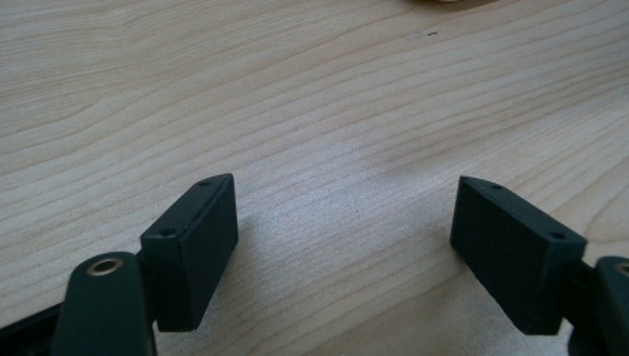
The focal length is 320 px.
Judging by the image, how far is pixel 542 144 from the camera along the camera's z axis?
125 mm

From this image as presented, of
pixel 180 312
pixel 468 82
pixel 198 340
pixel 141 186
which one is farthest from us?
pixel 468 82

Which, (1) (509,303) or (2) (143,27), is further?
(2) (143,27)

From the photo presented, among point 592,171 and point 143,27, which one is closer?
point 592,171

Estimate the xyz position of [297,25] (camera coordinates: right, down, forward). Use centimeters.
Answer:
(-0.8, -7.5, 15.7)

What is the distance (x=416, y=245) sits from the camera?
106 millimetres

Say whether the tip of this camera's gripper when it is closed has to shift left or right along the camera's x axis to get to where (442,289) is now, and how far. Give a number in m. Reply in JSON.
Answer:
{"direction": "right", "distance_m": 0.030}

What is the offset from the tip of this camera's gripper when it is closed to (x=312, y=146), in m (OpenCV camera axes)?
(-0.011, -0.020, 0.010)

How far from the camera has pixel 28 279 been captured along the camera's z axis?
0.099m

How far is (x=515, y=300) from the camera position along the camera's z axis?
6.6 cm

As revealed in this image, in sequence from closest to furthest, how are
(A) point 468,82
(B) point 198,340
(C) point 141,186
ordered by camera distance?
(B) point 198,340, (C) point 141,186, (A) point 468,82

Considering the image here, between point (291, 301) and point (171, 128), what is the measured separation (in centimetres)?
8.1

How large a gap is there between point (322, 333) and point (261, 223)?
0.039 meters

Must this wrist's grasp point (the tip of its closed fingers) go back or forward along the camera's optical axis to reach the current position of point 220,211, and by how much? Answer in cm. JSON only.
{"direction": "back", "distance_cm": 3.1}

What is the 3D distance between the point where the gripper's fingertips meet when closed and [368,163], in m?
0.018

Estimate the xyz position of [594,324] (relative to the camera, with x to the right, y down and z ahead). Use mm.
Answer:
(47, 25, 54)

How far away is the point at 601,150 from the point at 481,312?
8.4 cm

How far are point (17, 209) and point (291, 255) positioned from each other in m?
0.096

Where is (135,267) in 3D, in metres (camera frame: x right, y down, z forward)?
(-0.035, 0.017, 0.062)

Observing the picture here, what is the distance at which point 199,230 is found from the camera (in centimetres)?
7.1

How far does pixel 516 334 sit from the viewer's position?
0.306 ft

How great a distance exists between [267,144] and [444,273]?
0.251 ft

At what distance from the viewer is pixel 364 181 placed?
11.7 centimetres

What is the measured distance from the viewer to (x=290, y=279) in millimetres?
101

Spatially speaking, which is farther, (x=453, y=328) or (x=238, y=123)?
(x=238, y=123)

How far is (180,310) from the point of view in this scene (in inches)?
2.64
